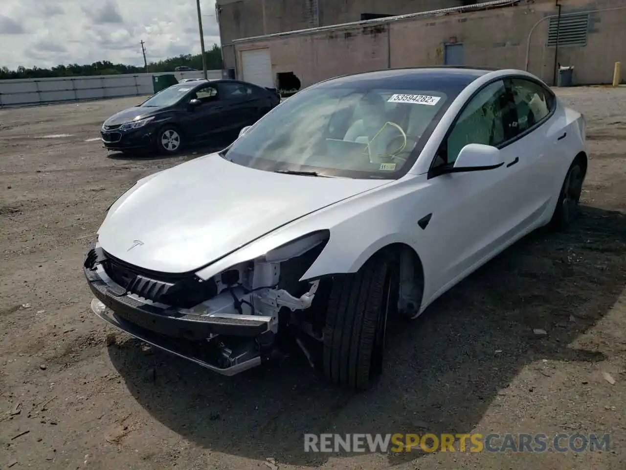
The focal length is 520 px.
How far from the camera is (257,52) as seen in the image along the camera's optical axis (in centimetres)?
2945

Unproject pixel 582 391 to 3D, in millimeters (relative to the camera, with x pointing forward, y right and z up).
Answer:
(2758, 1422, -824)

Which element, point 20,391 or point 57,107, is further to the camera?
point 57,107

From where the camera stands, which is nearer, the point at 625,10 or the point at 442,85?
the point at 442,85

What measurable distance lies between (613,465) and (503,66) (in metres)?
21.1

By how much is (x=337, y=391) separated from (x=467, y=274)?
1.27 m

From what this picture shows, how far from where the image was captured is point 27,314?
3.91 metres

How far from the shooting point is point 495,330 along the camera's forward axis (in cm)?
338

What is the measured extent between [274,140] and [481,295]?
6.22 feet

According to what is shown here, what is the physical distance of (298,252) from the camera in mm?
2518

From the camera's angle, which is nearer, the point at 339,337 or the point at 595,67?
the point at 339,337

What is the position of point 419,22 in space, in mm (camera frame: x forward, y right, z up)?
(23359, 4750, 9468)

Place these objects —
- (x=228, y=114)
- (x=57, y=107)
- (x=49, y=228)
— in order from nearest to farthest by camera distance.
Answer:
(x=49, y=228) → (x=228, y=114) → (x=57, y=107)

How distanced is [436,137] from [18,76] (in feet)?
191

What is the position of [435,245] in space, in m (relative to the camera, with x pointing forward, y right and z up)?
(3.06, 0.72, -0.06)

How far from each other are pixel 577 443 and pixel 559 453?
121 millimetres

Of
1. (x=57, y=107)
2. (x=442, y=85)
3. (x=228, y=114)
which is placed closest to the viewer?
(x=442, y=85)

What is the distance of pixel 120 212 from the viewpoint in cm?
328

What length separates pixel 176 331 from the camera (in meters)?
2.45

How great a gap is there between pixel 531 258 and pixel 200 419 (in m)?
3.09

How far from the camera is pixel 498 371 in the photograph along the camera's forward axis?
2.96 metres

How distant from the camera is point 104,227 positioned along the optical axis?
319cm

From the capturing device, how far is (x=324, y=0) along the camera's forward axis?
3456 centimetres
